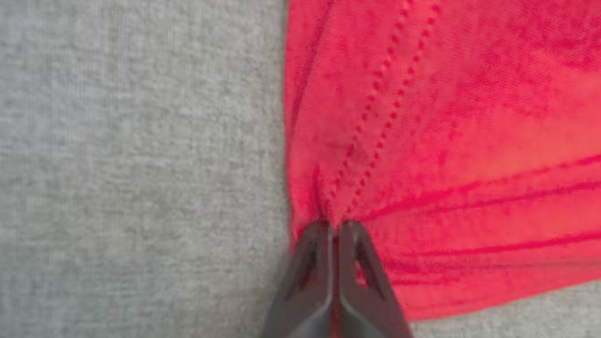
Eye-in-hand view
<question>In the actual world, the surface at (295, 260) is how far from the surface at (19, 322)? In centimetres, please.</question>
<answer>5.0 cm.</answer>
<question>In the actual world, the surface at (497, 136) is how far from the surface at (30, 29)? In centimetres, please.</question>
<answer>9.7 cm.</answer>
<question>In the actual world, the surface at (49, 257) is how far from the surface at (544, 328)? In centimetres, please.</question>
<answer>11.5 cm.</answer>
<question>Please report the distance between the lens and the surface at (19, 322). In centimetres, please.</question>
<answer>7.6 cm.</answer>
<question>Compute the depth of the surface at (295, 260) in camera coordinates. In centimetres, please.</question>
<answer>8.4 cm.</answer>
